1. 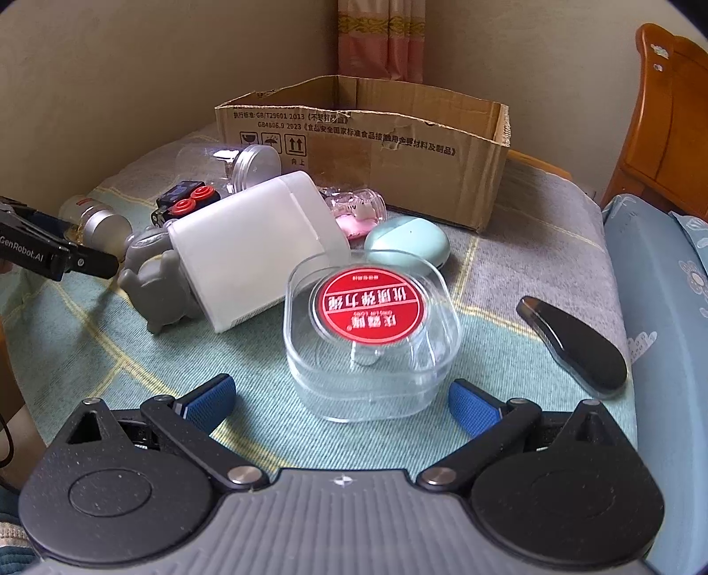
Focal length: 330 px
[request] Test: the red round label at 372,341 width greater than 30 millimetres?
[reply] Yes
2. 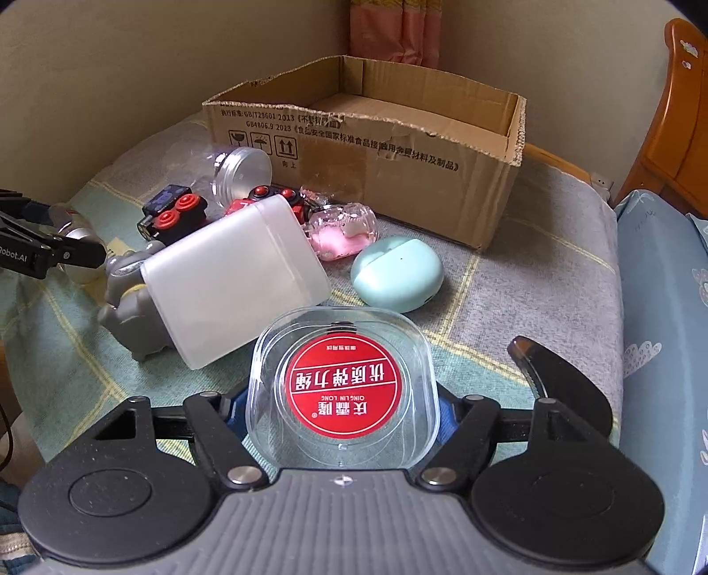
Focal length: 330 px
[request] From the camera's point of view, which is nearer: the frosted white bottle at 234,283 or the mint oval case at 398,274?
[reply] frosted white bottle
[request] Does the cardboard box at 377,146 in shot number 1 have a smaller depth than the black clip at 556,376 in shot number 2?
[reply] No
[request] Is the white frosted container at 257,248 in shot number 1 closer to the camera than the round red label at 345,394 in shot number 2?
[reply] No
